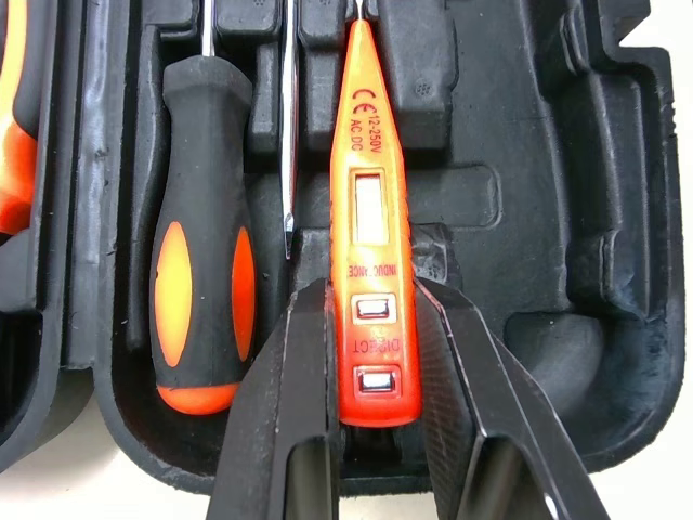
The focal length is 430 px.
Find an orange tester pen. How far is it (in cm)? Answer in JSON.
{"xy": [374, 249], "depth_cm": 9.4}
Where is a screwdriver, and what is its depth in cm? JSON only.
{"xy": [199, 293], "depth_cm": 9.8}
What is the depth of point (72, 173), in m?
0.101
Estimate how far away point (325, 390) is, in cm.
6.2
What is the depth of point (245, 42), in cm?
11.5
